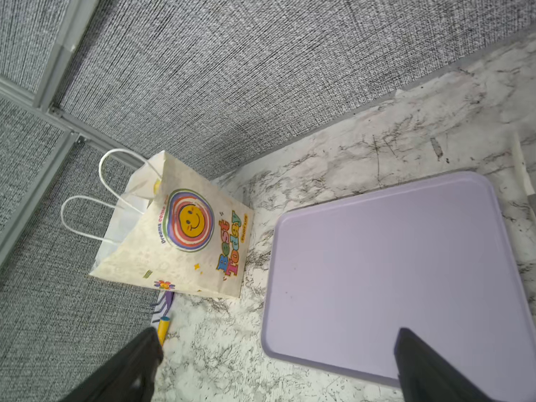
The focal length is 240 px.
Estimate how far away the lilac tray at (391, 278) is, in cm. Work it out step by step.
True span ≈ 39.3 cm
Opposite edges: (262, 346), (522, 284)
Span in the image = sqrt((522 - 262)^2 + (346 - 284)^2) = 267 px
Depth = focal length * true span / span in the image = 240 * 39.3 / 267 = 35.3 cm
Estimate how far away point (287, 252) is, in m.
0.510
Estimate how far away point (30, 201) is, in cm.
60.3
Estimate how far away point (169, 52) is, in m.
0.502
